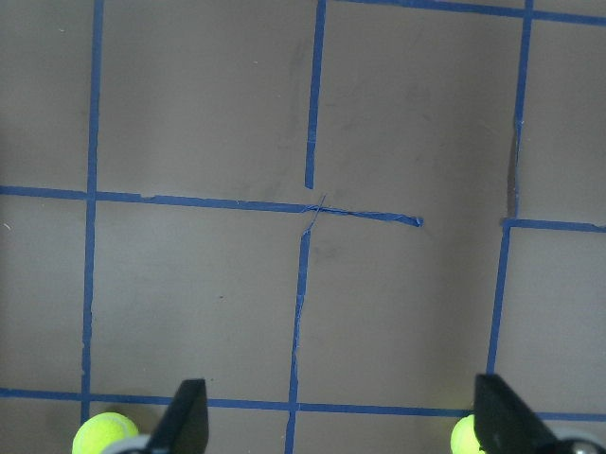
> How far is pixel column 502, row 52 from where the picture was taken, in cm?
about 50.5 cm
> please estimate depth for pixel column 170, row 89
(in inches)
about 19.4 in
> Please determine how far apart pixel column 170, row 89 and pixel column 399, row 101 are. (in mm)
about 258 mm
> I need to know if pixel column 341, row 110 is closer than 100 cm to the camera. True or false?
true
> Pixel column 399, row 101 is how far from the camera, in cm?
about 50.5 cm
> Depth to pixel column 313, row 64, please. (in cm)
about 49.7 cm
